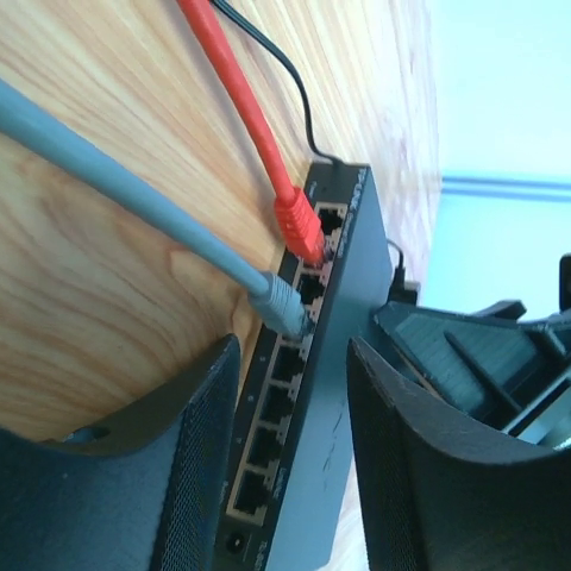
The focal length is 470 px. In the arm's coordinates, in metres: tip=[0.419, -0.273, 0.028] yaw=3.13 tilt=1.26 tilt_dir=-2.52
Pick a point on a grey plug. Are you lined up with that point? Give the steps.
Grey plug: at (282, 302)
Going straight down, the gripper lands at: (237, 344)
Offset right in the picture ≈ -0.001 m
Offset up in the picture ≈ 0.017 m
Picture right, in the arm's axes = (cos(yaw), sin(yaw)) = (cos(3.13), sin(3.13)) = (-1.000, 0.012)
Picture up, in the arm's axes = (-sin(yaw), cos(yaw)) = (-0.012, -1.000)
Move = offset right · picture right + offset up · picture up = -0.001 · (-1.000, 0.012) + 0.017 · (-0.012, -1.000) = (0.001, -0.017) m
New position = tip + move = (0.419, -0.273) + (0.001, -0.017) = (0.420, -0.290) m
Distance to move = √(0.001² + (-0.017)²) = 0.017 m
Lined up (within 0.02 m)? 0.017 < 0.02, so yes
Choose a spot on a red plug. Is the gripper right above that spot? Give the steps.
Red plug: at (297, 224)
Going straight down, the gripper lands at: (237, 344)
Offset right in the picture ≈ 0.016 m
Offset up in the picture ≈ 0.039 m
Picture right, in the arm's axes = (cos(yaw), sin(yaw)) = (cos(3.13), sin(3.13)) = (-1.000, 0.012)
Picture up, in the arm's axes = (-sin(yaw), cos(yaw)) = (-0.012, -1.000)
Move = offset right · picture right + offset up · picture up = 0.016 · (-1.000, 0.012) + 0.039 · (-0.012, -1.000) = (-0.016, -0.039) m
New position = tip + move = (0.419, -0.273) + (-0.016, -0.039) = (0.403, -0.312) m
Distance to move = √((-0.016)² + (-0.039)²) = 0.042 m
Lined up (within 0.02 m)? 0.042 ≥ 0.02, so no
